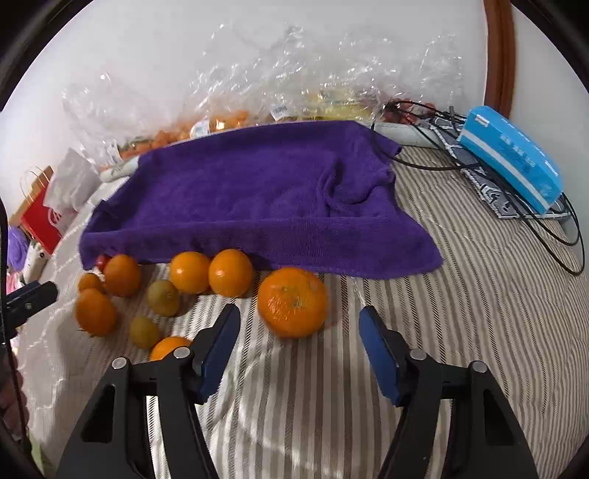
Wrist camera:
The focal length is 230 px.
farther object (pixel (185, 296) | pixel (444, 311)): pixel (185, 296)
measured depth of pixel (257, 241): 15.6 cm
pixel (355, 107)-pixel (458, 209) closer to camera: pixel (458, 209)
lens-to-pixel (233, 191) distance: 23.9 cm
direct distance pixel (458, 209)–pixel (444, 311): 12.1 cm
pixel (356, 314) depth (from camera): 14.0 cm
